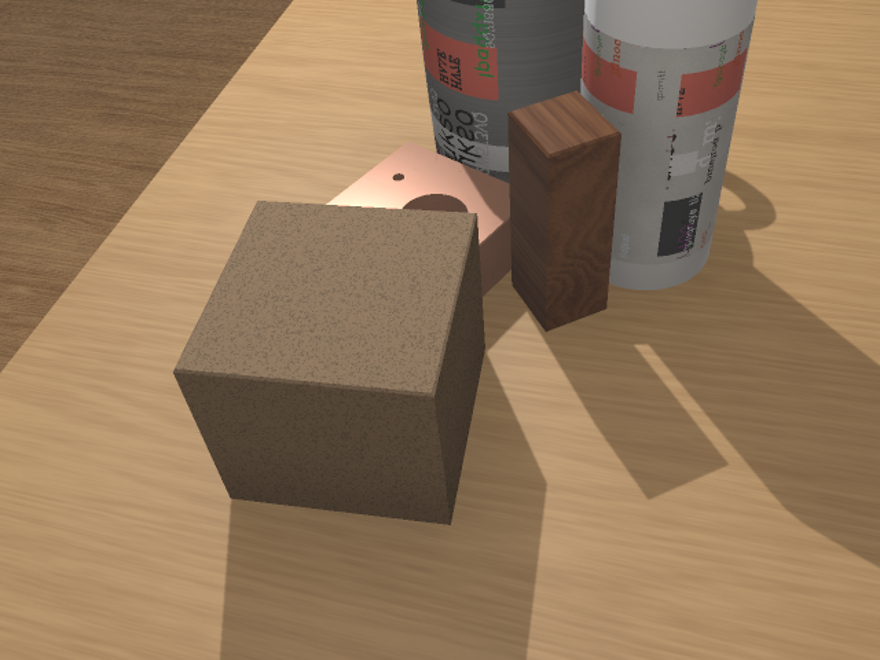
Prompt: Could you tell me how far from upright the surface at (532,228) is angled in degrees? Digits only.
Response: 0

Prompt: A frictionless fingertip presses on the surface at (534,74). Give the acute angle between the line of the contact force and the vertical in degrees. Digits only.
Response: 89

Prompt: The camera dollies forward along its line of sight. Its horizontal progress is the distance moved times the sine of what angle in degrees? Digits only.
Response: 43

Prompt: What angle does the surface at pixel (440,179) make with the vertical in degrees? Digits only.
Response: 90

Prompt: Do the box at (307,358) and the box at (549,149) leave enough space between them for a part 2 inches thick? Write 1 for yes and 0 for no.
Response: 0

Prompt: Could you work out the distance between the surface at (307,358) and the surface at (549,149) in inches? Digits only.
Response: 4

